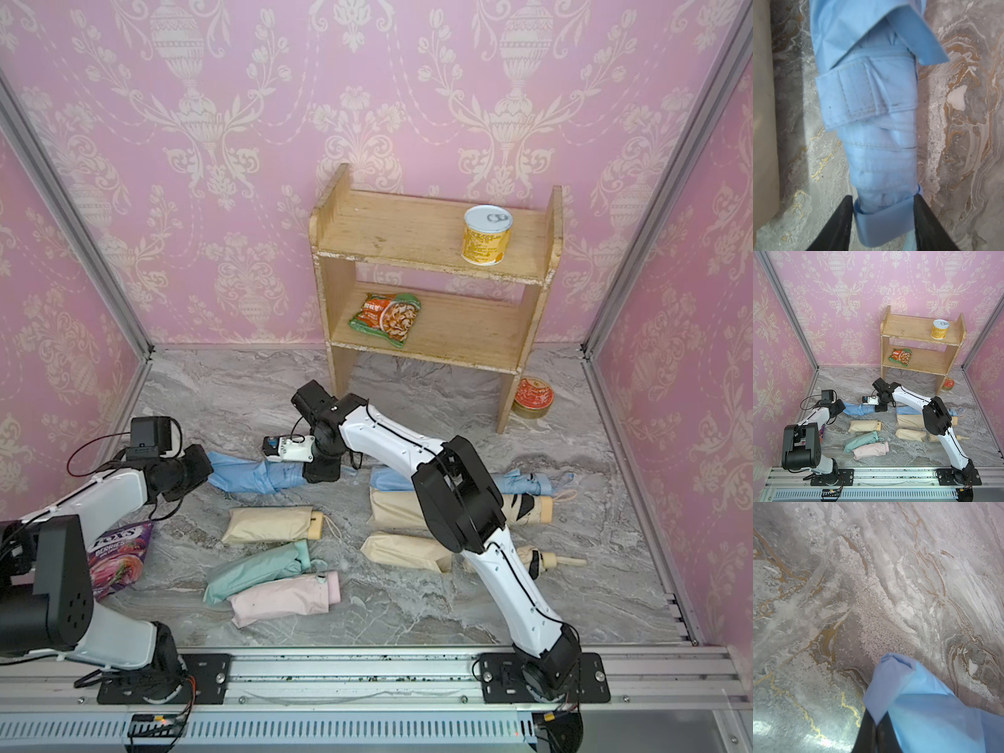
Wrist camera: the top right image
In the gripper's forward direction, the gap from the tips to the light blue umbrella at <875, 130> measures 11mm.
